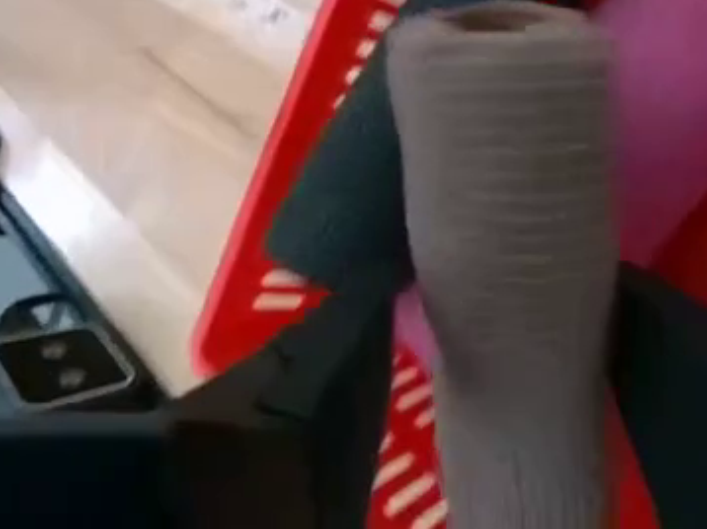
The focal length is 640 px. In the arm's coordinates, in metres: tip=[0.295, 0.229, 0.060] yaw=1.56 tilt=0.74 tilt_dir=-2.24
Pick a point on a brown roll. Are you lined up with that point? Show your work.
Brown roll: at (504, 194)
Where the gripper would land if lowered straight down: (495, 285)
Error right in the picture ~ 0.016 m
Error up in the picture ~ 0.014 m
Picture right, in the arm's axes = (cos(yaw), sin(yaw)) = (cos(1.56), sin(1.56)) = (0.011, 1.000)
Picture up, in the arm's axes = (-sin(yaw), cos(yaw)) = (-1.000, 0.011)
Move = error right * picture right + error up * picture up = 0.016 * (0.011, 1.000) + 0.014 * (-1.000, 0.011) = (-0.014, 0.016) m
Goal = tip + move = (0.295, 0.229) + (-0.014, 0.016) = (0.281, 0.245) m
Distance to move = sqrt((-0.014)**2 + 0.016**2) = 0.021 m
Lined up (within 0.02 m)? 0.021 >= 0.02, so no
